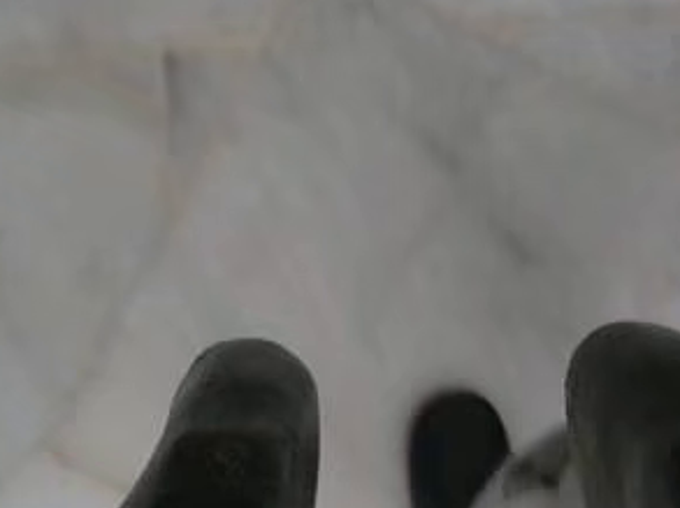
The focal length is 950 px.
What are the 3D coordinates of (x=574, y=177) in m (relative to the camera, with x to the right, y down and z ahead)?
(0.159, -0.051, 0.642)

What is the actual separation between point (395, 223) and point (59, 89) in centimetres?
24.3

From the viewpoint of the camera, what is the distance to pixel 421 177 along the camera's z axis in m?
0.643

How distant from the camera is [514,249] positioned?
2.089 ft

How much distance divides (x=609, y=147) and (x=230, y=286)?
0.273 m

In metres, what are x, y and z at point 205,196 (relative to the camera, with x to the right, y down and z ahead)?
(-0.090, -0.038, 0.644)

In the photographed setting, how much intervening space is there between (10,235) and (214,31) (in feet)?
0.636

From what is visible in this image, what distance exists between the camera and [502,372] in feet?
2.062

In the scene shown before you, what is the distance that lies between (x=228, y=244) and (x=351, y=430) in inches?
5.87

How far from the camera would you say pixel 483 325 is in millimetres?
632

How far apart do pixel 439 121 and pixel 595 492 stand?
571 mm

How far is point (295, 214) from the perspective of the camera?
642 mm

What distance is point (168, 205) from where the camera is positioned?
644 millimetres

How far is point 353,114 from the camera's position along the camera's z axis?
2.126ft

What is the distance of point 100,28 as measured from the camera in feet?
2.158

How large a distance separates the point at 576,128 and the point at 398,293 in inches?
6.52

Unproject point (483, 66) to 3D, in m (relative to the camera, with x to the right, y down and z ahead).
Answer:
(0.098, -0.127, 0.651)

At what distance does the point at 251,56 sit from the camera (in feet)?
2.144
